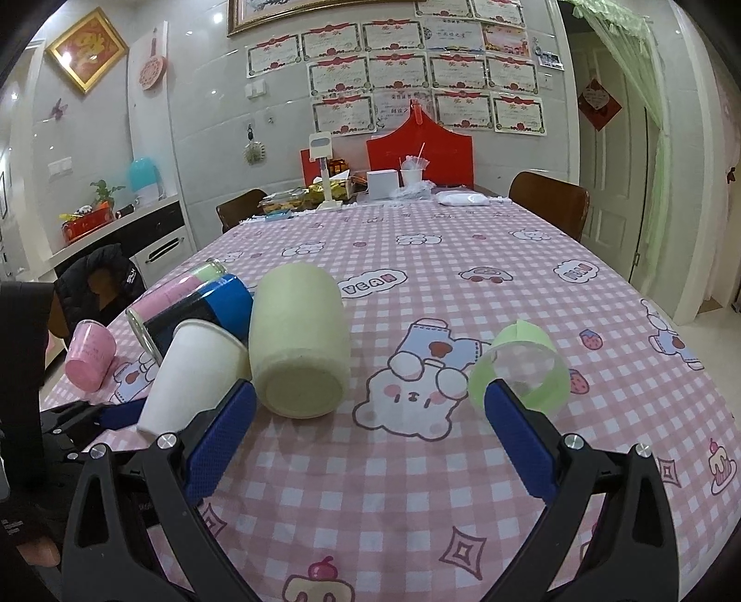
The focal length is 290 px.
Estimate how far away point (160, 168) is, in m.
1.159
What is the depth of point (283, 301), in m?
0.187
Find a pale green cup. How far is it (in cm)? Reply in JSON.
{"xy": [297, 343], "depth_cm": 15.7}
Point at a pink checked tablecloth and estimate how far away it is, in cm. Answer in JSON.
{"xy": [416, 486], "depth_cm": 13.4}
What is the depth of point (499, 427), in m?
0.095
